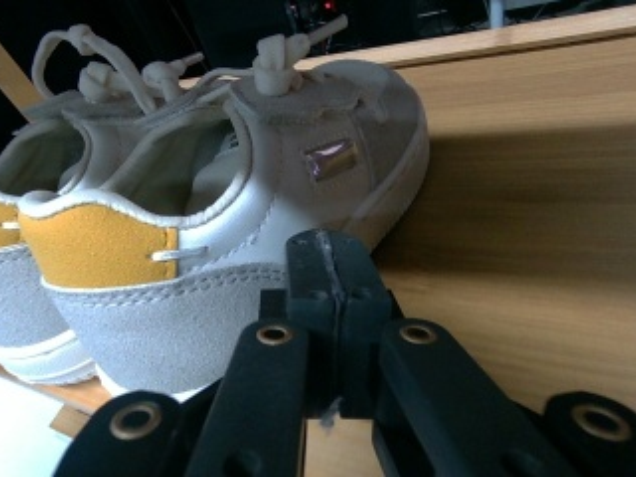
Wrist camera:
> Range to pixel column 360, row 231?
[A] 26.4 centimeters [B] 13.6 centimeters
B
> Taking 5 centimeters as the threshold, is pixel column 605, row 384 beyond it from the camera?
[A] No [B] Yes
B
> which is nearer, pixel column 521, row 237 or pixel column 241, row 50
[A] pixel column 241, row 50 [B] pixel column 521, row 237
B
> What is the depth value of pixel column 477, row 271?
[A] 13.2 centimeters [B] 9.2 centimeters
A
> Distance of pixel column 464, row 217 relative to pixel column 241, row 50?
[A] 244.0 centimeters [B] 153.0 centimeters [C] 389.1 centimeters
B
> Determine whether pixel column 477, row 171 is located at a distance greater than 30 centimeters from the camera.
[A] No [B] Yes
A
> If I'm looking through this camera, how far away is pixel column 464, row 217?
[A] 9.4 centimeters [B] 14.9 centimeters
B
